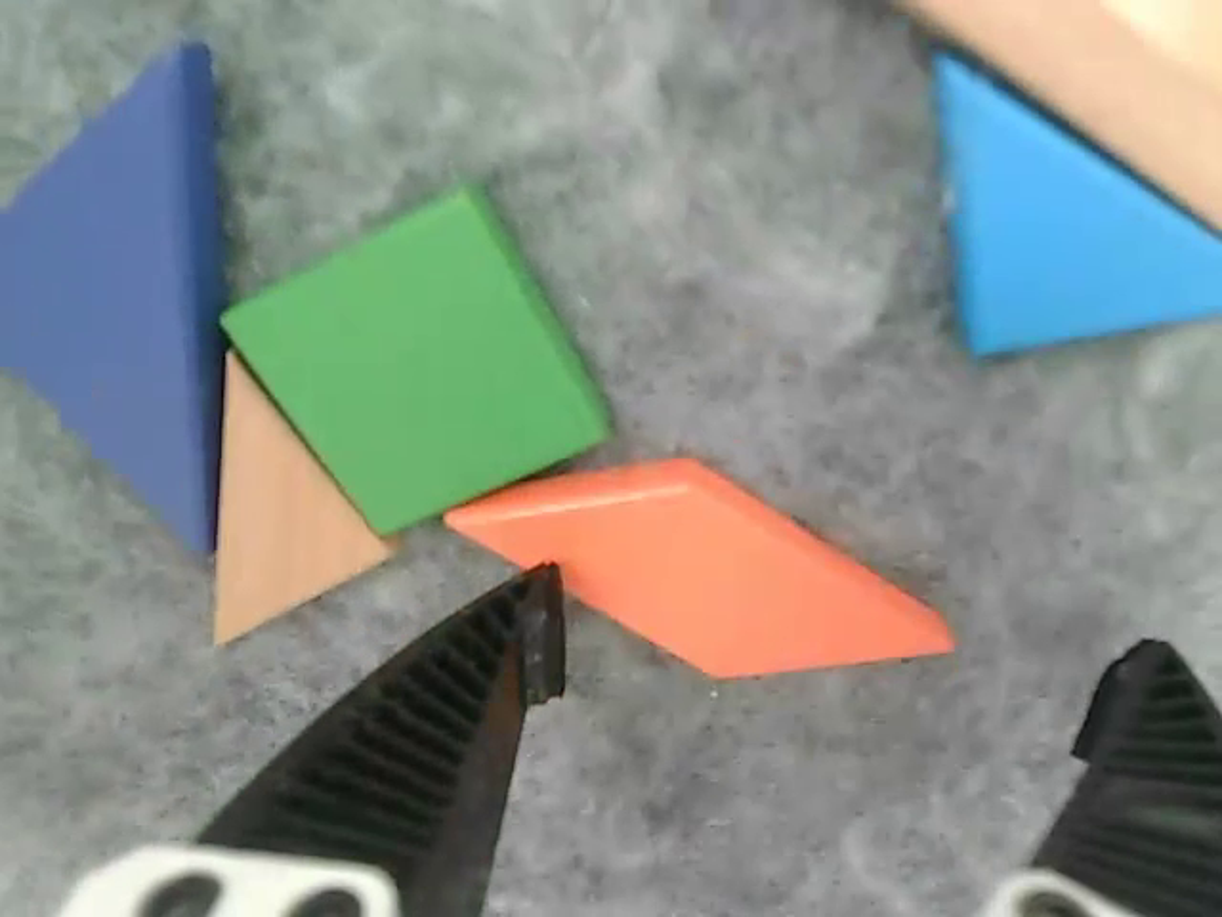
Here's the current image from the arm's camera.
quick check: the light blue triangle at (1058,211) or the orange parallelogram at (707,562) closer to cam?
The light blue triangle.

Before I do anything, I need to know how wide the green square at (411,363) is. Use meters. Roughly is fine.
0.04 meters.

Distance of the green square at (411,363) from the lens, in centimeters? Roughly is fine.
11 centimeters.

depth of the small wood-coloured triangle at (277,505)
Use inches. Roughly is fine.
5 inches.

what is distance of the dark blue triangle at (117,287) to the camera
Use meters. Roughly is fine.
0.10 meters.

